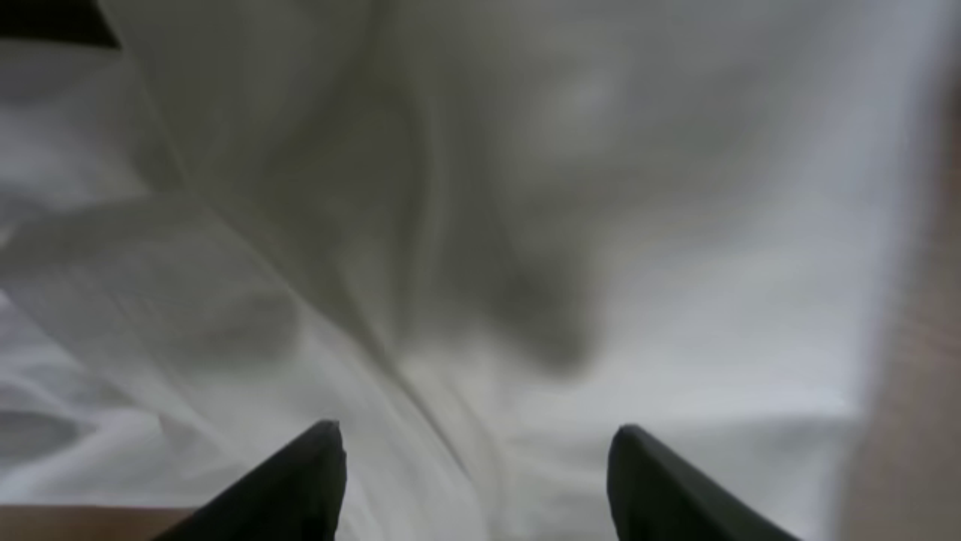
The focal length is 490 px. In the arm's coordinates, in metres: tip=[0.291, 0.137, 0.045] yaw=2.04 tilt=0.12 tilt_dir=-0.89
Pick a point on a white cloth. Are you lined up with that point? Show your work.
White cloth: at (542, 220)
Where the gripper would land: (498, 305)
Offset right in the image ≈ 0.011 m
Offset up in the image ≈ 0.027 m
Image right, in the arm's axes = (cos(yaw), sin(yaw)) = (cos(2.04), sin(2.04)) = (-0.452, 0.892)
Image up, in the arm's axes = (-sin(yaw), cos(yaw)) = (-0.892, -0.452)
Move = offset right * image right + offset up * image up = 0.011 * (-0.452, 0.892) + 0.027 * (-0.892, -0.452) = (-0.029, -0.002) m
Target = tip + move = (0.291, 0.137) + (-0.029, -0.002) = (0.262, 0.135) m
Distance to move = sqrt((-0.029)^2 + (-0.002)^2) = 0.029 m
Lined up (within 0.02 m)? 0.029 >= 0.02, so no
